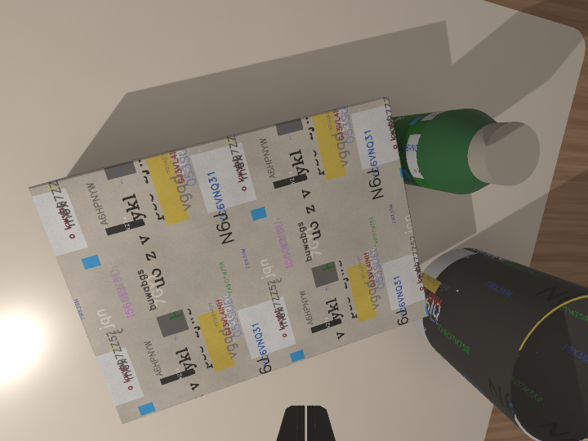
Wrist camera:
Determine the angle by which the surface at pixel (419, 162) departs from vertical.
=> Around 0 deg.
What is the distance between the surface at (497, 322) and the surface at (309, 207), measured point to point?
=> Around 0.130 metres.
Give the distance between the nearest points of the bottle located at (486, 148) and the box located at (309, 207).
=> Around 0.006 metres.
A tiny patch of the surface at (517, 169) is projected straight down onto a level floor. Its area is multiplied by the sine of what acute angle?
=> Around 90 deg.
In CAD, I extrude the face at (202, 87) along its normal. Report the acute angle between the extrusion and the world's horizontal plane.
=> Around 90 deg.
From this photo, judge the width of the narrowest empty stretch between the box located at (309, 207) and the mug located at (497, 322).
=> Around 0.023 metres.
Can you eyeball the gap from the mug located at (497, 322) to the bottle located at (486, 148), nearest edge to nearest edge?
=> Around 0.068 metres.
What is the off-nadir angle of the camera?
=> Around 17 deg.
